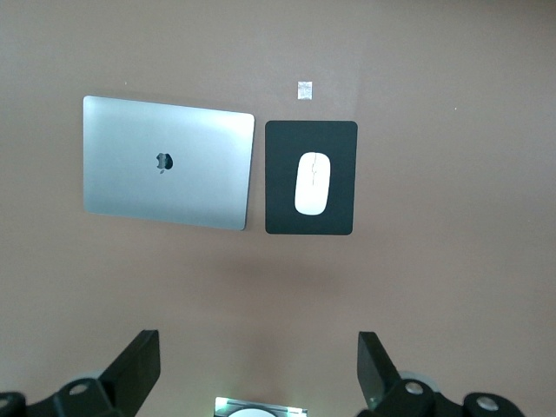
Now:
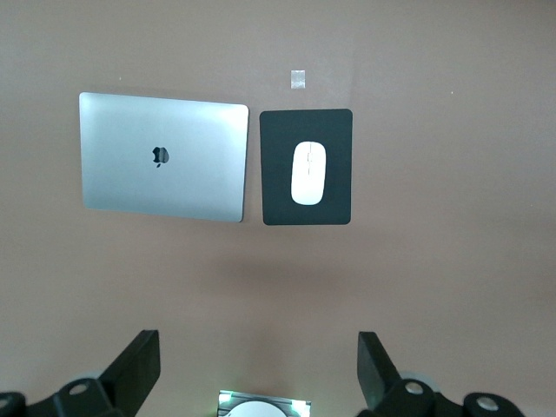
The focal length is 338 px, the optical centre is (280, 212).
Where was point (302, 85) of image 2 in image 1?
[309, 96]
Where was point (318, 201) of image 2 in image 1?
[321, 211]
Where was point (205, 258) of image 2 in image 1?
[206, 265]
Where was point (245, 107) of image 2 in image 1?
[251, 116]
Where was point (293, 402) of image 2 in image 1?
[289, 410]
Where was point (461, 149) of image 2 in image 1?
[463, 164]
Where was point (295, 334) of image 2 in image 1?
[294, 342]
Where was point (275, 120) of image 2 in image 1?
[281, 130]
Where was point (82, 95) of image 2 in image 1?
[86, 98]
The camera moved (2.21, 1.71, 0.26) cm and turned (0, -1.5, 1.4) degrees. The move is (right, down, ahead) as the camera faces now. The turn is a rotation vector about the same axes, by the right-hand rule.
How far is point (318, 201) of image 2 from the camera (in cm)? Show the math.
Same point in image 1: (321, 211)
Lens distortion: small
With the camera's turn undone = (321, 211) rotated by (0, 1.5, -1.4) degrees = (330, 210)
Disparity in x = 330 - 318 = 12 px
Pixels from centre = 330 - 280 = 50 px
Depth = (focal length * move right - pixels from centre * move ahead) / disparity = (338 * 2.21 - 50 * 0.26) / 12 = (746.98 - 13) / 12 = 733.98 / 12 = 61.2 cm
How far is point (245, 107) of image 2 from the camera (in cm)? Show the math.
Same point in image 1: (251, 116)
Lens distortion: small
With the camera's turn undone = (251, 116) rotated by (0, 1.5, -1.4) degrees = (258, 117)
Disparity in x = 258 - 245 = 13 px
Pixels from centre = 258 - 280 = -22 px
Depth = (focal length * move right - pixels from centre * move ahead) / disparity = (338 * 2.21 - (-22) * 0.26) / 13 = (746.98 - (-5.72)) / 13 = 752.7 / 13 = 57.9 cm
